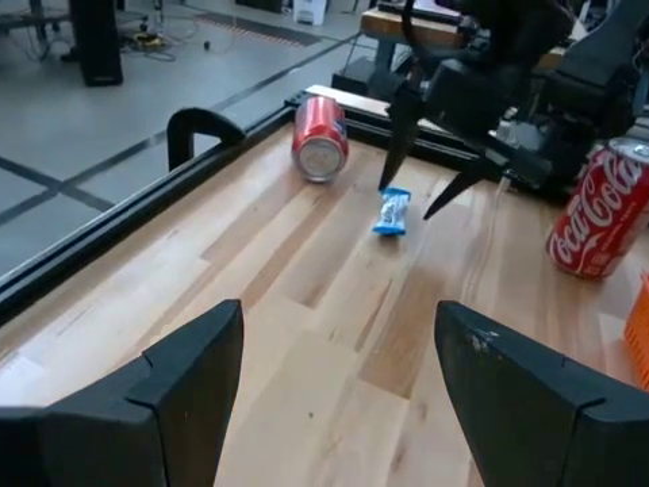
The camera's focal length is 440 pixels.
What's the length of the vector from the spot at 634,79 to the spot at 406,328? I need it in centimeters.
Roughly 37.9 cm in a straight line.
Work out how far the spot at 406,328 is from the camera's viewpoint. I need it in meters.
That's 0.351 m.
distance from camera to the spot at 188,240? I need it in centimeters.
Maybe 39.8 cm.
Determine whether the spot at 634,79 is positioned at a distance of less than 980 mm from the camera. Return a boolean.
true
